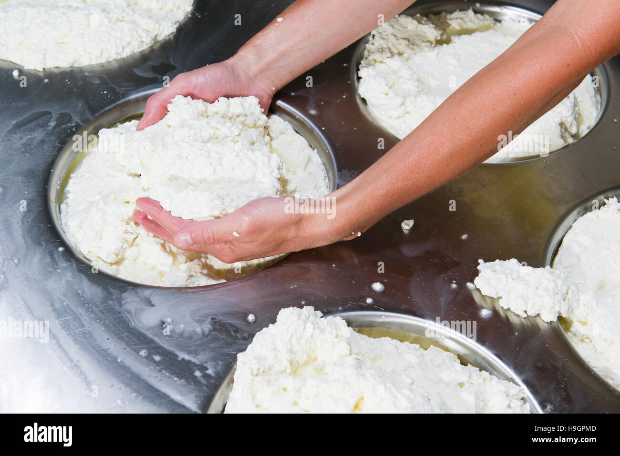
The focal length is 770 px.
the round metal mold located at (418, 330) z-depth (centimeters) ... 65.5
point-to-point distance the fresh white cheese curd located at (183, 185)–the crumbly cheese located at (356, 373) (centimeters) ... 23.1
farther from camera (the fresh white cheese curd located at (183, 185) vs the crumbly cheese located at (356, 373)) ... fresh white cheese curd
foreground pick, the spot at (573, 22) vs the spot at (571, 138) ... spot at (573, 22)
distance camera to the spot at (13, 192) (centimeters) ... 72.1
